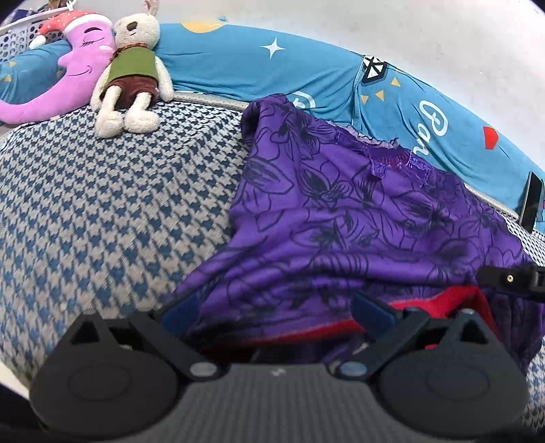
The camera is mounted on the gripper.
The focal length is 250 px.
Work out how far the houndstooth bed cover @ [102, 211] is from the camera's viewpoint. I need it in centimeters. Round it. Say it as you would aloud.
Twenty-two centimetres
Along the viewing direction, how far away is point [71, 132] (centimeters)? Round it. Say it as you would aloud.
Thirty centimetres
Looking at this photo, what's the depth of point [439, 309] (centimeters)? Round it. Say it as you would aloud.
Nineteen centimetres
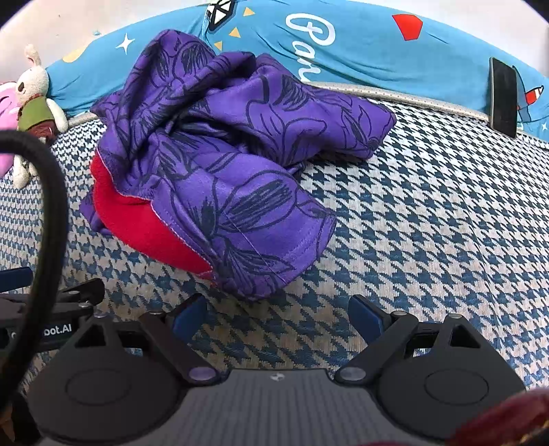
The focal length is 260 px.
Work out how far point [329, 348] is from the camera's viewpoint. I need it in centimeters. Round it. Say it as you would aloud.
Sixteen centimetres
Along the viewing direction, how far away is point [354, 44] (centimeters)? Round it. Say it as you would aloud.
Thirty-two centimetres
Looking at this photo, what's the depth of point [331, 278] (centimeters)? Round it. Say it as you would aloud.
Twenty centimetres
